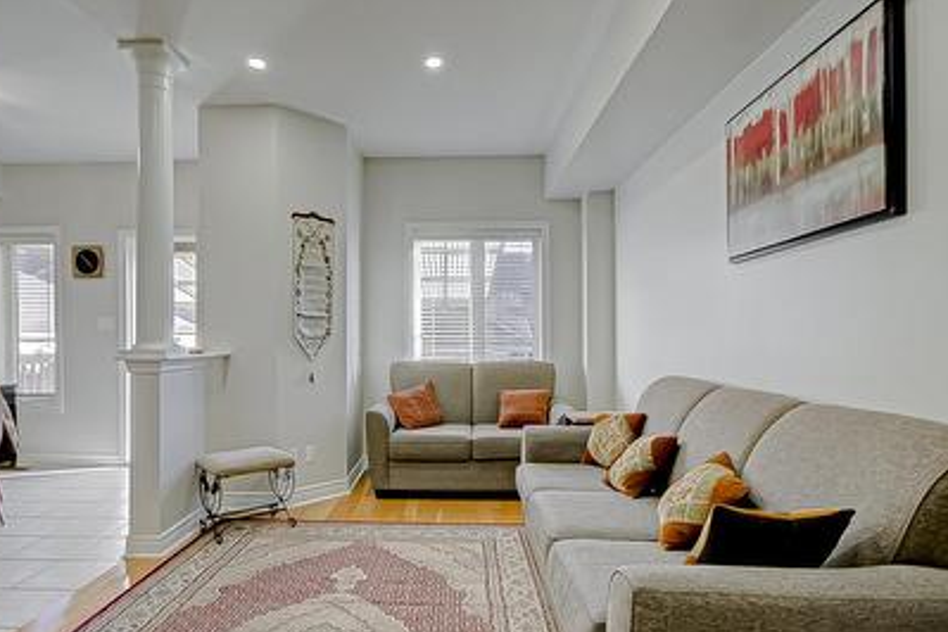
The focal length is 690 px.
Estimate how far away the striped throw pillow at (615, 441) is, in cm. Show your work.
Edges: (638, 412), (588, 463)
True size ≈ 37.8 cm
Size in pixels = √((638 − 588)² + (463 − 412)²) = 71 px
Depth = focal length × true size / size in pixels = 690 × 37.8 / 71 = 367.4 cm
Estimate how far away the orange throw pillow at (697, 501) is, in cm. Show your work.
Edges: (657, 540), (738, 473)
True size ≈ 34.6 cm
Size in pixels = √((738 − 657)² + (540 − 473)²) = 105 px
Depth = focal length × true size / size in pixels = 690 × 34.6 / 105 = 227.4 cm
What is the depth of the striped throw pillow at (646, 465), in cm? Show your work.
Edges: (669, 434), (622, 494)
True size ≈ 33.8 cm
Size in pixels = √((669 − 622)² + (494 − 434)²) = 76 px
Depth = focal length × true size / size in pixels = 690 × 33.8 / 76 = 306.9 cm
